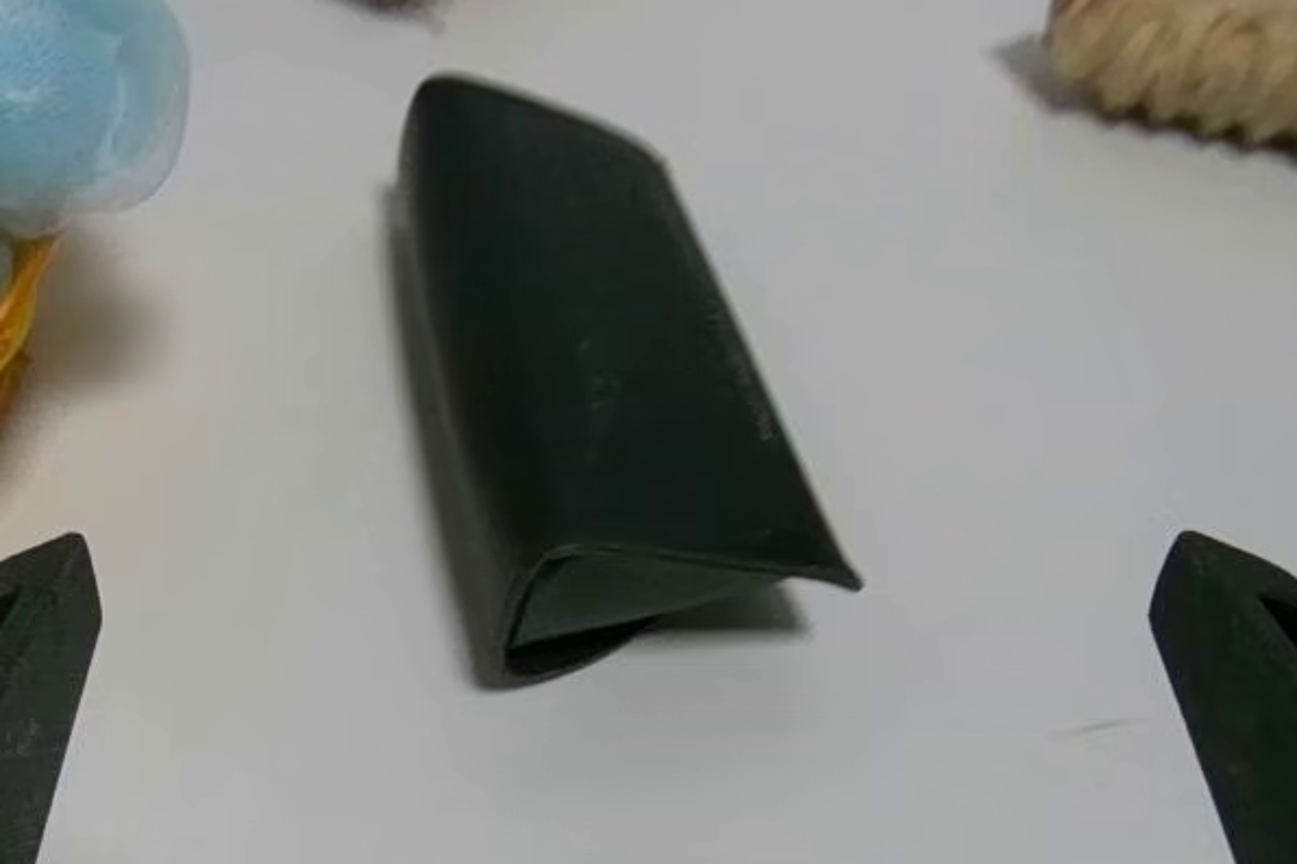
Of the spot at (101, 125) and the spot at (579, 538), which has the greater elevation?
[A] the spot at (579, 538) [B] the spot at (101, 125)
[B] the spot at (101, 125)
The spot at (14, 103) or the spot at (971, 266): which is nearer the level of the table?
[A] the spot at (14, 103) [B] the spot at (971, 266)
[B] the spot at (971, 266)
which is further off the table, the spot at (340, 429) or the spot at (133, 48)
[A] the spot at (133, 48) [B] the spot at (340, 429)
[A] the spot at (133, 48)
